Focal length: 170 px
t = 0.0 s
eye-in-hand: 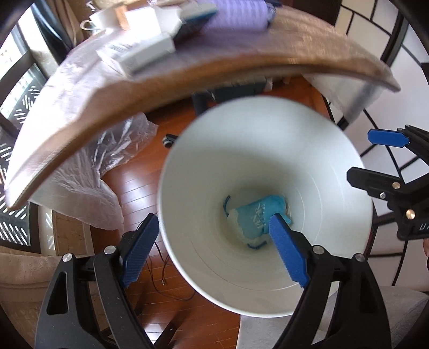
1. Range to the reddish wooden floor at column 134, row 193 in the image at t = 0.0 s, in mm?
About 954mm.
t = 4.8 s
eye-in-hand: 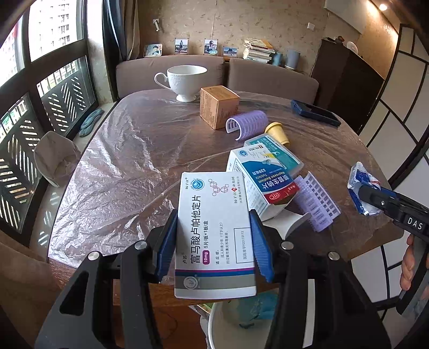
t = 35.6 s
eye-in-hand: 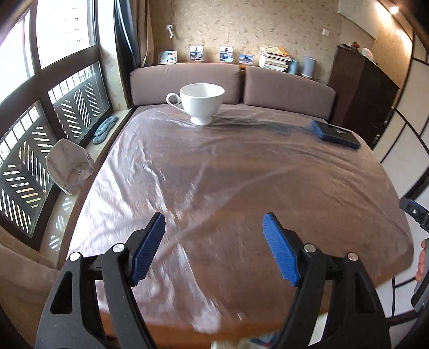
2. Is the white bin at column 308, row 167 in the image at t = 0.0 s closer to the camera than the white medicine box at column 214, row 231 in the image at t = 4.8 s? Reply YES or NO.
NO.
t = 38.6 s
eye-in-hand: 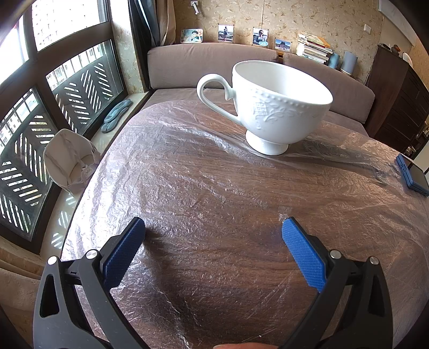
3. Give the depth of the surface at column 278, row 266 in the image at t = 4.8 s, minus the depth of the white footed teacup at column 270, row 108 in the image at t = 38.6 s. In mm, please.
-27mm.
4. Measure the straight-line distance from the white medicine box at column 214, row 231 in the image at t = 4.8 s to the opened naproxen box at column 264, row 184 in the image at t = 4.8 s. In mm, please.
About 75mm.
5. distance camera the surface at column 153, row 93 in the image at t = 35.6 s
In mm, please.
About 1239mm.
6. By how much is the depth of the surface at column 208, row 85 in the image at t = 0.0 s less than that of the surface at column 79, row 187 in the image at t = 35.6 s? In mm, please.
644mm.
